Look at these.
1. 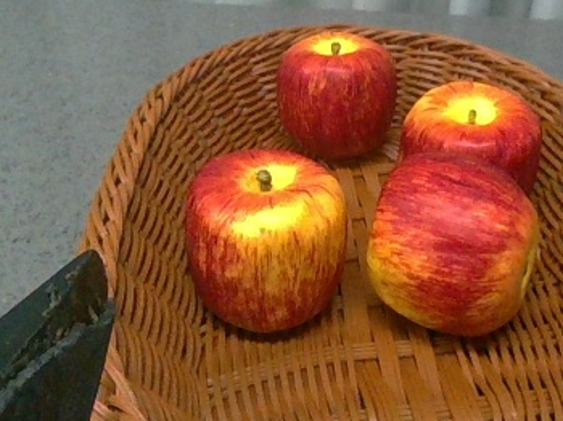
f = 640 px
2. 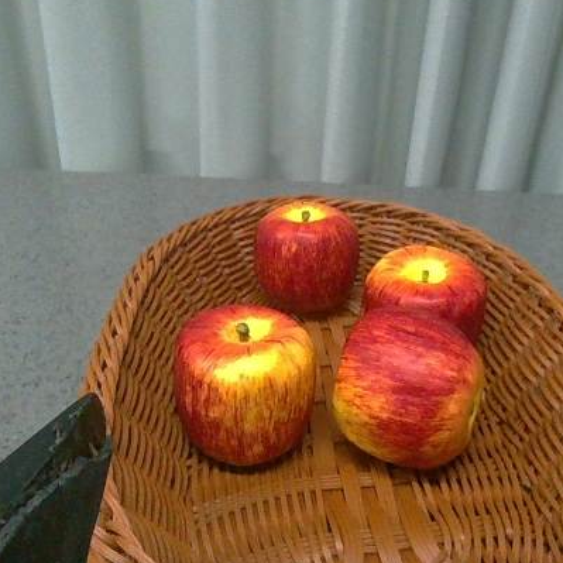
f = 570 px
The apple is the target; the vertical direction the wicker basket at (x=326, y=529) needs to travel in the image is up.
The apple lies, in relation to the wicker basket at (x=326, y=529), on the right side of it in the image.
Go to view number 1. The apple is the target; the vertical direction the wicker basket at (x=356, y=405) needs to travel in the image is up.
